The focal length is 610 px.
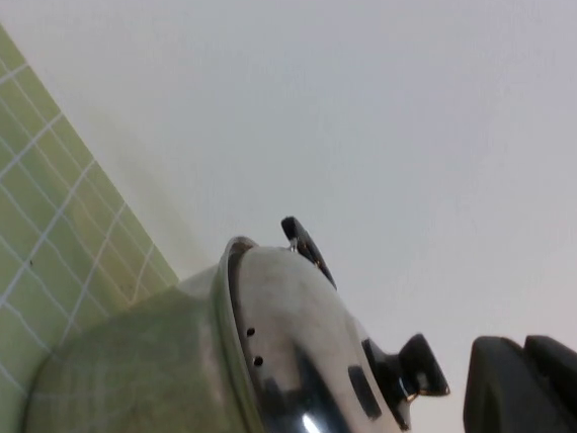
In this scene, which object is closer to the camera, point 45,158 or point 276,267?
point 276,267

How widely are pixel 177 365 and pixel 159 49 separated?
33.1 cm

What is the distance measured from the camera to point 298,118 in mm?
557

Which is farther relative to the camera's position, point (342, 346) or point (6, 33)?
point (6, 33)

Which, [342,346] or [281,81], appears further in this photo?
[281,81]

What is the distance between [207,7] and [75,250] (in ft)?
0.754

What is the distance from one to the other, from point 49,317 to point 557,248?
46.9cm

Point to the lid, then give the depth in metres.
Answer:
[294,351], 0.288 metres

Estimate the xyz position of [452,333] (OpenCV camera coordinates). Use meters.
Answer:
(0.170, 0.122, 0.637)

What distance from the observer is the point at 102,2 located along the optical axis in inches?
20.52

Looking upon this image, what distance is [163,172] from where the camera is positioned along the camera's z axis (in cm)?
58.5

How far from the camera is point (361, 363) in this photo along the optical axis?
31.0cm

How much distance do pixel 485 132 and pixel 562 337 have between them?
0.247 metres

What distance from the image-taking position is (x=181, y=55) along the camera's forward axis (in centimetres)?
53.7

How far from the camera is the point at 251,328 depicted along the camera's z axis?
0.959 ft

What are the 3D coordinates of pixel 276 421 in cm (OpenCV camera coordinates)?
(-0.5, 8.9, 26.4)

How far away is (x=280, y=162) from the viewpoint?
57.5cm

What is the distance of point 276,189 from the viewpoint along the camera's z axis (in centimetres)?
58.6
